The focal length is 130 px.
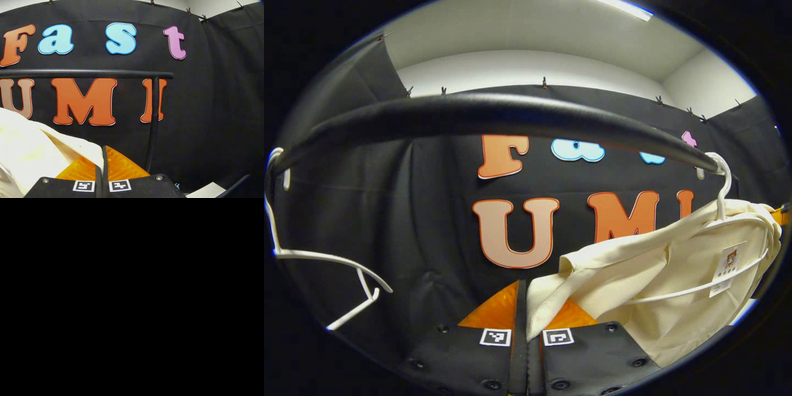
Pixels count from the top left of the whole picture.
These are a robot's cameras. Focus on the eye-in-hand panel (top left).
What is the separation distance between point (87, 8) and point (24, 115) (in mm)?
971

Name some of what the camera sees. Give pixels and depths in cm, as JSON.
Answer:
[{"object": "rail", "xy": [66, 74], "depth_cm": 19.9}]

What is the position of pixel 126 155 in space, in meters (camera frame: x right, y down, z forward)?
(-0.014, 0.452, 0.815)

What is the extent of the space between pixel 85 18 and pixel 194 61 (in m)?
0.889

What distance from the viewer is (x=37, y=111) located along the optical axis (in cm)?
61.6

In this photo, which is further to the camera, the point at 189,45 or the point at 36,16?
the point at 189,45

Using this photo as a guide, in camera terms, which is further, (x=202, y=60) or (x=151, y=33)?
(x=202, y=60)

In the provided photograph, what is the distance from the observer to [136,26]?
2.502 feet

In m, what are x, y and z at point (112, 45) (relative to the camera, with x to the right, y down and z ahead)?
(-0.106, -0.376, 0.724)

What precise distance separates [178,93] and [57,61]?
839 mm

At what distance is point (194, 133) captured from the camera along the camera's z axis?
953 millimetres

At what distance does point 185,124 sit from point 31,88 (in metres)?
1.115

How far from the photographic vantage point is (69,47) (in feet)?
2.140

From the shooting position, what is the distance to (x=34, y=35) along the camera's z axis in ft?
1.864

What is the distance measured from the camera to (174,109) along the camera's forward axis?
867mm

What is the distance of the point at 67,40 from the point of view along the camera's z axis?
644mm

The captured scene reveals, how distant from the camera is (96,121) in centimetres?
72.3
